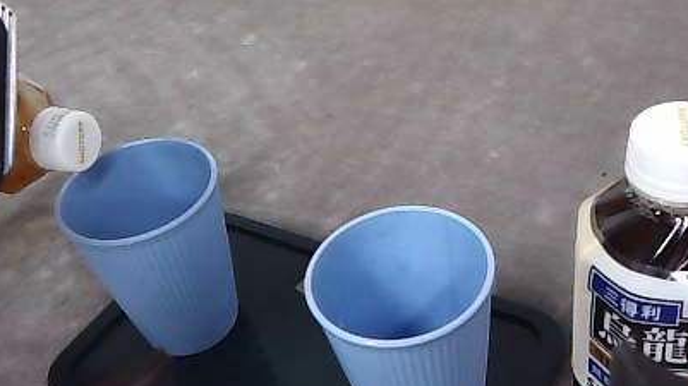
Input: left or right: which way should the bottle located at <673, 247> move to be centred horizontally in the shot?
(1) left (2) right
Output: 1
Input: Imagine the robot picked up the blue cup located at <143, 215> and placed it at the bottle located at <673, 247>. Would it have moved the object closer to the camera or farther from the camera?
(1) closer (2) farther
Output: 1
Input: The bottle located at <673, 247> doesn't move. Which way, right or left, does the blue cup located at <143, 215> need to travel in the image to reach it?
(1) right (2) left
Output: 1
